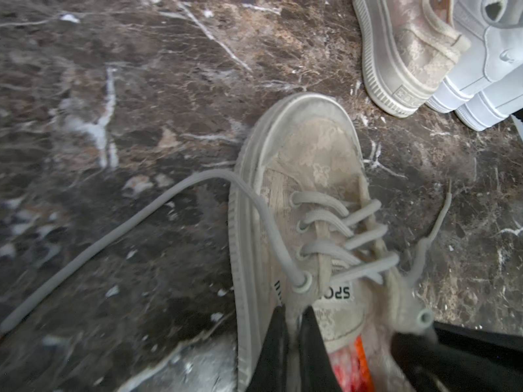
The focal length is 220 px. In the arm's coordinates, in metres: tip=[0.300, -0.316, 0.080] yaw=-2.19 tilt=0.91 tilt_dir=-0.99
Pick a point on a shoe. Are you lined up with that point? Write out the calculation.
Shoe: at (414, 45)
Going straight down, the gripper lands at: (267, 307)
Gap right in the picture ~ 0.137 m
Gap up in the picture ~ 0.216 m
Picture right, in the arm's axes = (cos(yaw), sin(yaw)) = (cos(-2.19), sin(-2.19)) = (-0.580, -0.814)
Picture up, in the arm's axes = (-sin(yaw), cos(yaw)) = (0.814, -0.580)
Move = gap right * picture right + gap up * picture up = 0.137 * (-0.580, -0.814) + 0.216 * (0.814, -0.580) = (0.096, -0.237) m
New position = tip + move = (0.300, -0.316) + (0.096, -0.237) = (0.396, -0.553) m
Distance to move = sqrt(0.096**2 + (-0.237)**2) = 0.256 m
Lined up (within 0.02 m)? 0.256 >= 0.02, so no
